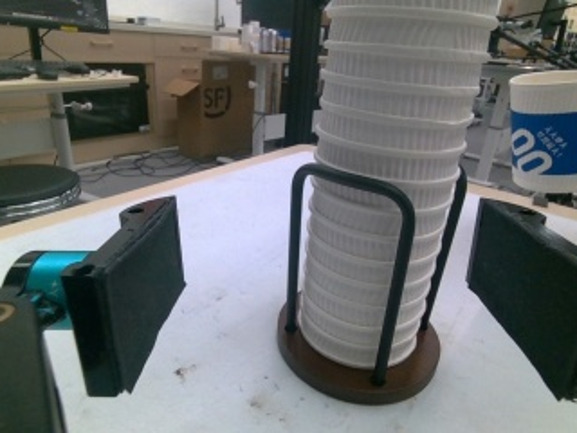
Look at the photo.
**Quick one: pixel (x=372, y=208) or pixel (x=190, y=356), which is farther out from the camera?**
Of pixel (x=190, y=356) and pixel (x=372, y=208), the more distant from the viewpoint is pixel (x=190, y=356).

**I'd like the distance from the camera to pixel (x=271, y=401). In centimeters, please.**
The estimated depth of pixel (x=271, y=401) from the camera is 21.9 centimeters.

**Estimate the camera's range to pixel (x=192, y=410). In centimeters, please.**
The camera's distance to pixel (x=192, y=410) comes out to 21.0 centimeters.

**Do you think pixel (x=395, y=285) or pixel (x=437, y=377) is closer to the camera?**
Between pixel (x=395, y=285) and pixel (x=437, y=377), the one that comes first in depth is pixel (x=395, y=285).

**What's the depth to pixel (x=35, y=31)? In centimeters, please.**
The z-distance from the camera to pixel (x=35, y=31) is 165.2 centimeters.

